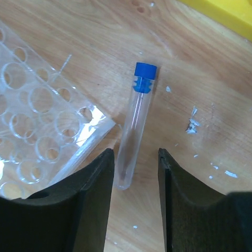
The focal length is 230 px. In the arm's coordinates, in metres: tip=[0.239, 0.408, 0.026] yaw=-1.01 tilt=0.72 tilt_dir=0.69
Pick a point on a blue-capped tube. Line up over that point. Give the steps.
Blue-capped tube: at (134, 123)
Spot straight below the gripper: (136, 152)
Error right in the image ≈ -0.002 m
Error up in the image ≈ 0.020 m
Image right, in the arm's axes = (cos(yaw), sin(yaw)) = (cos(-1.01), sin(-1.01)) = (0.532, -0.847)
Image up, in the arm's axes = (-sin(yaw), cos(yaw)) = (0.847, 0.532)
Move = error right × image right + error up × image up = -0.002 × (0.532, -0.847) + 0.020 × (0.847, 0.532) = (0.016, 0.012) m
New position = tip + move = (0.239, 0.408) + (0.016, 0.012) = (0.255, 0.420) m
Distance to move = √(0.016² + 0.012²) = 0.02000 m
Lined up before the move (within 0.02 m)? 0.02000 ≥ 0.02, so no
